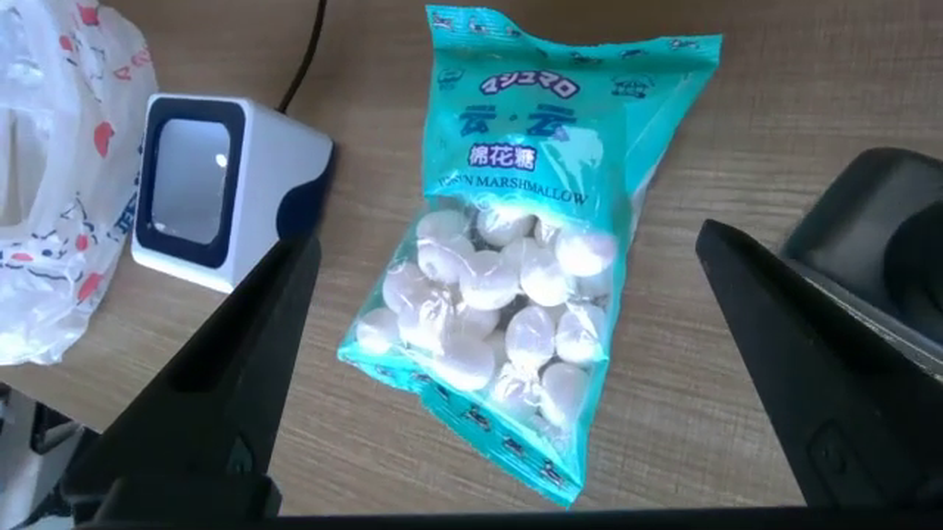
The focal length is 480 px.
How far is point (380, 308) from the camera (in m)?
0.237
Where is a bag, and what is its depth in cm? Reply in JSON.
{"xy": [486, 321], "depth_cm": 21.2}
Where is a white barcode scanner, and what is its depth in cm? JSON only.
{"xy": [233, 161], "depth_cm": 25.3}
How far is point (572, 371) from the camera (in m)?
0.194
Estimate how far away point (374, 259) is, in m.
0.287
